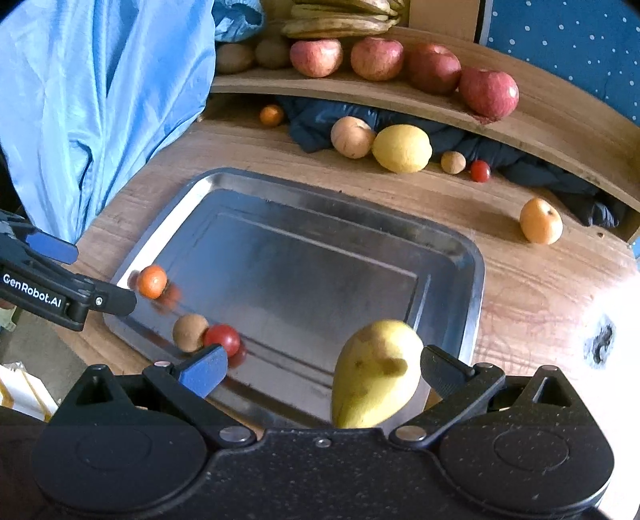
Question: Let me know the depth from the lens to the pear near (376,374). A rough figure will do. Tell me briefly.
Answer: Maybe 147 millimeters.

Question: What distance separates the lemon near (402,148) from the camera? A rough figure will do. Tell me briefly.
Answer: 275 millimeters, roughly.

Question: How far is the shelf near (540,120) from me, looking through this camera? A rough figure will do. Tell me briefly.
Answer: Depth: 277 millimeters.

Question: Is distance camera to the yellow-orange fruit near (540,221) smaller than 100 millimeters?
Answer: no

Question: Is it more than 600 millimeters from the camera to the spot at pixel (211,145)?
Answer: no

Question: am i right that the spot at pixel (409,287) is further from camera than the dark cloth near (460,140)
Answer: no

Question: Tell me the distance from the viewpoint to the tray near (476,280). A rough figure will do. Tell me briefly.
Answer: Looks like 222 millimeters.

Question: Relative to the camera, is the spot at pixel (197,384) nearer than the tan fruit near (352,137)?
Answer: yes

